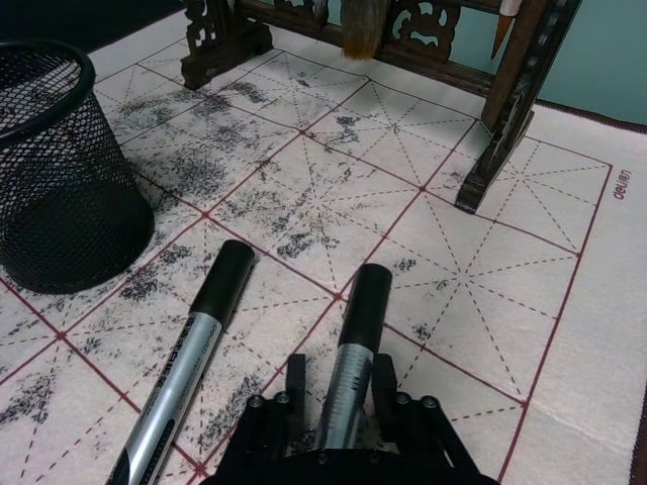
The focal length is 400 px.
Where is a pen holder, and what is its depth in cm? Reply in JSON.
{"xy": [61, 182], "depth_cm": 17.5}
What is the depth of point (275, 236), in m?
0.240
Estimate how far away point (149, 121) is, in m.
0.314
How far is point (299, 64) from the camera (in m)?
0.374
